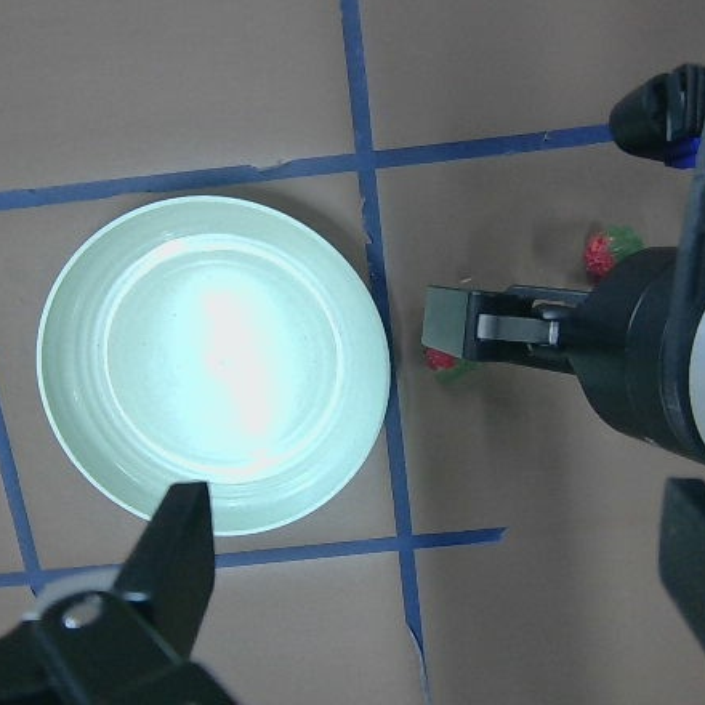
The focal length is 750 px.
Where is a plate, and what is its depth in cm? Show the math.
Position in the image: (213, 351)
Edges: (40, 323), (385, 402)
Apparent span = √((385 - 40)² + (402 - 323)²) = 354 px
Physical span ≈ 19.7 cm
Depth = focal length × physical span / apparent span = 750 × 19.7 / 354 = 41.7 cm
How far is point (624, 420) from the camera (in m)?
0.248
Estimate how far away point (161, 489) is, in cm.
44.5
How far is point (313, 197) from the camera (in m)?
0.419
